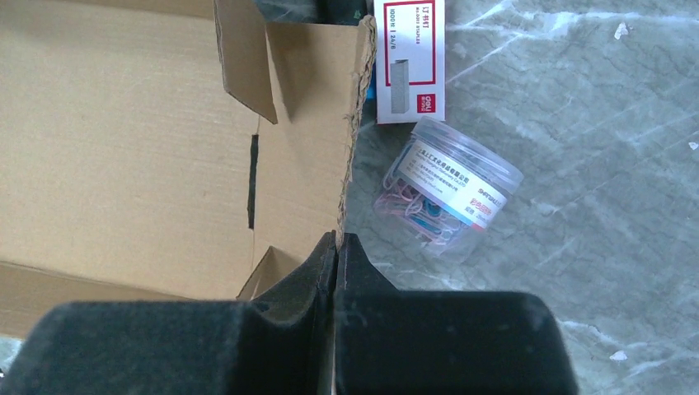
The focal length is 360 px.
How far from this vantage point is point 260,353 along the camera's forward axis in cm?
4.0

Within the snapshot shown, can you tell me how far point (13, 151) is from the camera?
23.4 centimetres

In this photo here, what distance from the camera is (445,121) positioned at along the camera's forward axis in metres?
0.209

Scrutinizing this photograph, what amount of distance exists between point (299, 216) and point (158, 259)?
0.107 metres

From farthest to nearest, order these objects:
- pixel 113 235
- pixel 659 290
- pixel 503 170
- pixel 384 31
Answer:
pixel 113 235, pixel 659 290, pixel 384 31, pixel 503 170

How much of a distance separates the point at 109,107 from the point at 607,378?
362 millimetres

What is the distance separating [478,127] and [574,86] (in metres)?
0.057

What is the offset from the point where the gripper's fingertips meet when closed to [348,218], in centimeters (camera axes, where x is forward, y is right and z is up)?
(7.6, 0.1, 0.4)

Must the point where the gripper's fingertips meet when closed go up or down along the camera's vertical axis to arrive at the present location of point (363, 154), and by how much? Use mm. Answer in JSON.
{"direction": "up", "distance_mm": 44}

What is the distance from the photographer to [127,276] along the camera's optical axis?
0.795ft

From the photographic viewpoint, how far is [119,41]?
0.215 metres

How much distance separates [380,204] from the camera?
0.191 metres

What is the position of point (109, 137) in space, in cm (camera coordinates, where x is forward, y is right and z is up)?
(22.7, -15.8, 3.8)

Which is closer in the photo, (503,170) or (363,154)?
(503,170)

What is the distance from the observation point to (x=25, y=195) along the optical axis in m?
0.239

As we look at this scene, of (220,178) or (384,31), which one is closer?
(384,31)

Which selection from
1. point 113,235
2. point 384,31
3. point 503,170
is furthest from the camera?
point 113,235

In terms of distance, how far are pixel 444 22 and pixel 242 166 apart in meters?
0.141

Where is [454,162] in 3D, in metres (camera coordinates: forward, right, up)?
(0.160, 0.044, 0.015)

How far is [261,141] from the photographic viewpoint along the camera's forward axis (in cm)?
21.2

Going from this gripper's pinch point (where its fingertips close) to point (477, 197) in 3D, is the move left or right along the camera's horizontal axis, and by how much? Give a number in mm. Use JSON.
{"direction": "right", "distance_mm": 60}

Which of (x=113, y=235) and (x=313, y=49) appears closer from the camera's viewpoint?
(x=313, y=49)

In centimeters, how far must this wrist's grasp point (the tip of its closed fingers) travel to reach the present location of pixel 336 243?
2.2

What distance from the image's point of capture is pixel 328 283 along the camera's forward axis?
0.090 metres

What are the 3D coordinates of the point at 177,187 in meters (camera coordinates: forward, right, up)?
(0.228, -0.114, 0.006)

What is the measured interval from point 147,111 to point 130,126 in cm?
1.6

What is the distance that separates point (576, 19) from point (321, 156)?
159 mm
